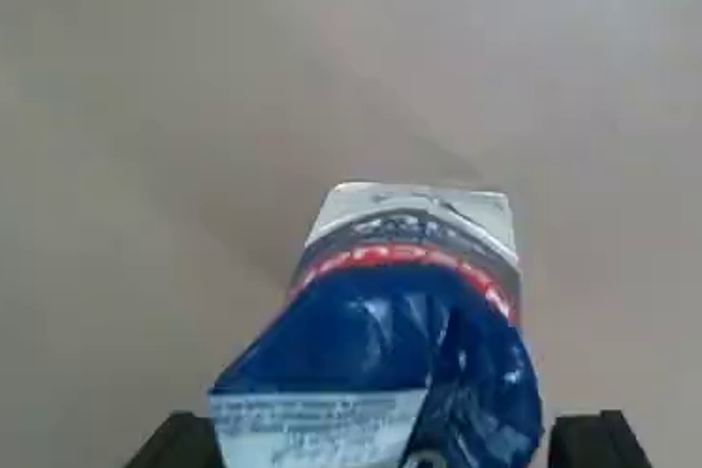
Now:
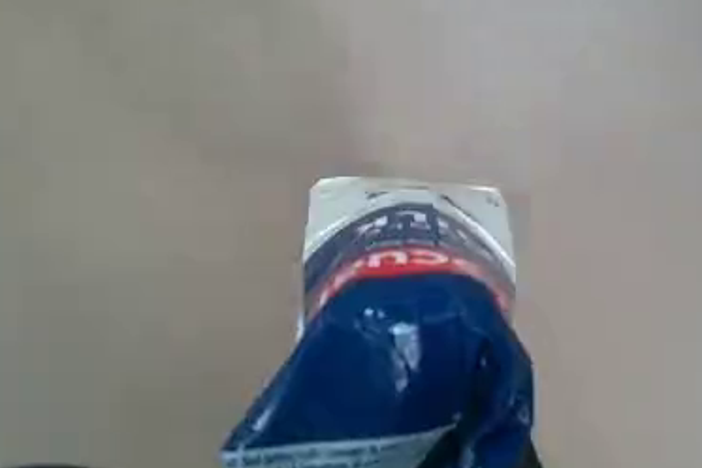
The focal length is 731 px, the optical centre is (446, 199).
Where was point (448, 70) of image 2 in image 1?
out of view
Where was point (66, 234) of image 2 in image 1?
[68, 149]
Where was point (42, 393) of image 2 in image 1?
[24, 353]
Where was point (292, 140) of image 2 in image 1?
[367, 42]
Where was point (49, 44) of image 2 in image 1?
out of view
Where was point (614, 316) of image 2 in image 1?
out of view
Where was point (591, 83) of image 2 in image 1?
out of view
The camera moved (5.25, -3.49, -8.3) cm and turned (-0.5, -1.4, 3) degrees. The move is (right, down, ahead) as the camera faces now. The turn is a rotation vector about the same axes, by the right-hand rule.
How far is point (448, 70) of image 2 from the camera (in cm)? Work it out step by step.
Match in image 1: out of view, so can't triangulate
Depth by eye ≈ 38.2 cm
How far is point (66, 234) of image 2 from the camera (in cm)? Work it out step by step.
Match in image 1: (68, 149)
Lens distortion: small
Without the rotation = (68, 149) rotated by (0.5, 1.4, -3) degrees = (88, 162)
Disparity in y = 162 - 234 = -72 px
Pixels from centre = 162 - 199 = -37 px
Depth = (focal length * move down - pixels from centre * move ahead) / disparity = (731 * (-3.49) - (-37) * (-8.3)) / (-72) = (-2551.19 - 307.1) / (-72) = -2858.29 / (-72) = 39.7 cm
